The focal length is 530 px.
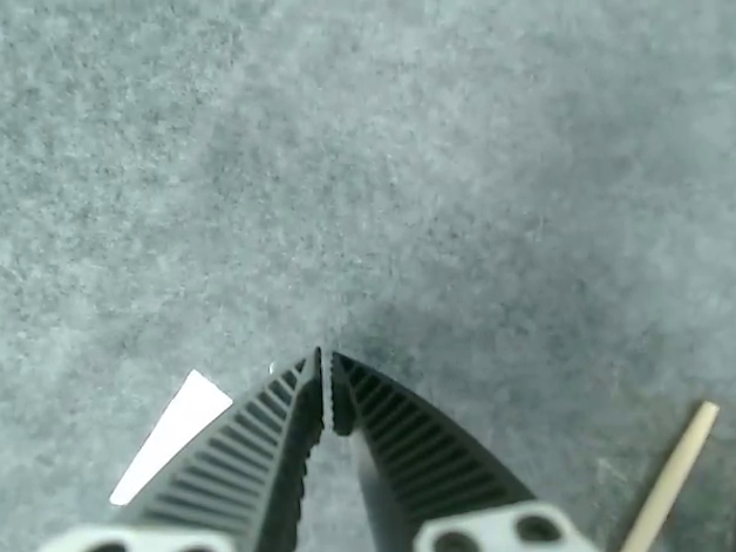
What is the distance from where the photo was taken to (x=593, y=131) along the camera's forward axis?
0.156 meters

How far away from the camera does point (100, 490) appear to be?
0.489ft

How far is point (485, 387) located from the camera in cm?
15.4

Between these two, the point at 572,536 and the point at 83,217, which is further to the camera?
the point at 83,217

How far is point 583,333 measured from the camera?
0.508 ft

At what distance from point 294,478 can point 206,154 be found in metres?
0.096

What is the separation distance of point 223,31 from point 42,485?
139 millimetres

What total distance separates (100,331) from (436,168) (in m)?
0.107

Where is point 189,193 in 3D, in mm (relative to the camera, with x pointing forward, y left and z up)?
(152, 51, 24)

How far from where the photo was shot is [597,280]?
155 millimetres

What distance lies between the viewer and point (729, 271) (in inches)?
6.17

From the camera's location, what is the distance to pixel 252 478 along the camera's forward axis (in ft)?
0.285

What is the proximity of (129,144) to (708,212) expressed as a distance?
0.556 ft

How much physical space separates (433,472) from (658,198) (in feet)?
0.376

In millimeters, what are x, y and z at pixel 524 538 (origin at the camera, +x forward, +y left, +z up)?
(74, -22, -36)

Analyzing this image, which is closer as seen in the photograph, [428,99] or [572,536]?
[572,536]

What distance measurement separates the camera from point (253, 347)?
151 millimetres

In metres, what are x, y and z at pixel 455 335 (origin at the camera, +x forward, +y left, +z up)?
(0.154, -0.025, -0.017)

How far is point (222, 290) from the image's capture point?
0.497 feet
